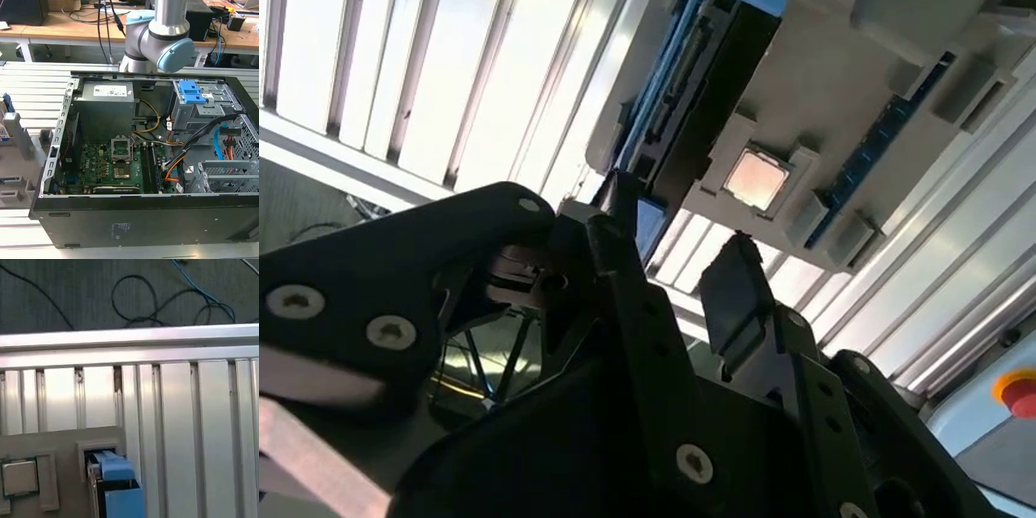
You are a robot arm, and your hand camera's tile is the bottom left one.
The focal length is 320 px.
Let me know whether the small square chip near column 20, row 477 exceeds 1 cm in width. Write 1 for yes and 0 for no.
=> 1
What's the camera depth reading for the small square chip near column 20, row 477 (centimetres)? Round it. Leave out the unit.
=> 31
